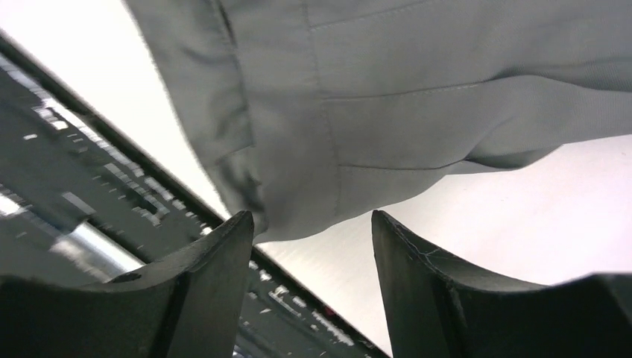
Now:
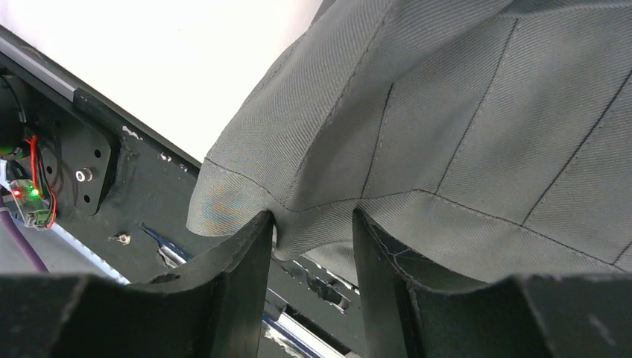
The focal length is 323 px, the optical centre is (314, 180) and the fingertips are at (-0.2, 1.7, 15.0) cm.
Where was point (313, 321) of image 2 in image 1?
[122, 232]
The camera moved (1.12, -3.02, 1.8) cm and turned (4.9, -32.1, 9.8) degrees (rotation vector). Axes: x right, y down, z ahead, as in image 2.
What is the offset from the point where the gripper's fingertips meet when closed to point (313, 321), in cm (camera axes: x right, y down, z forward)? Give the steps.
In image 1: (122, 232)
Lens distortion: small
Without the rotation = (122, 232) rotated by (-4.9, 32.1, -9.8) degrees = (332, 266)
Shift in y = 266 - 321 = -55 px
Pixels from centre = 266 - 180 = 86 px
Depth = (focal length · move down - pixels from centre · move ahead) / shift = (323 · (-3.02) - 86 · 1.8) / (-55) = (-975.46 - 154.8) / (-55) = -1130.26 / (-55) = 20.6 cm
Right of the camera = (x - centre x) · depth / focal length = (313 - 314) · 20.6 / 323 = -0.1 cm
Down from the camera = (y - centre y) · depth / focal length = (321 - 180) · 20.6 / 323 = 9.0 cm
Offset = (right, down, depth) - fingertips = (-0.1, 9.0, 20.6) - (-0.2, 1.7, 15.0) = (0.1, 7.3, 5.6) cm
Between the fingers? no
